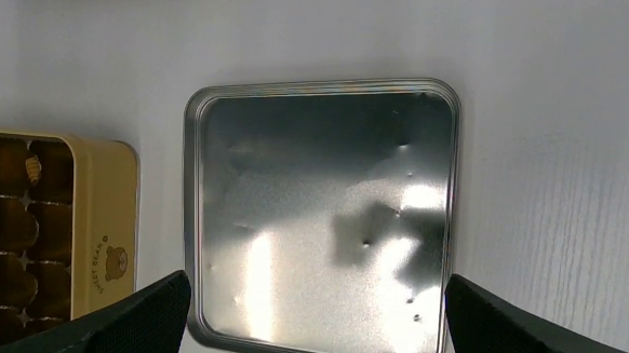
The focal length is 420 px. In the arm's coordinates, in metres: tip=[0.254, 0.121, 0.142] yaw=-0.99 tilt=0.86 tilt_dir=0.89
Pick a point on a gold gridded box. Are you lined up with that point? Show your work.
Gold gridded box: at (56, 202)
Going straight down, the gripper lands at: (386, 248)
Offset right in the image ≈ -0.223 m
Offset up in the image ≈ 0.027 m
Image right, in the arm's axes = (cos(yaw), sin(yaw)) = (cos(-0.99), sin(-0.99)) = (0.549, -0.836)
Image up, in the arm's axes = (-sin(yaw), cos(yaw)) = (0.836, 0.549)
Move = offset right × image right + offset up × image up = -0.223 × (0.549, -0.836) + 0.027 × (0.836, 0.549) = (-0.100, 0.201) m
New position = tip + move = (0.254, 0.121) + (-0.100, 0.201) = (0.154, 0.322) m
Distance to move = √((-0.100)² + 0.201²) = 0.225 m
Lined up (within 0.02 m)? 0.225 ≥ 0.02, so no
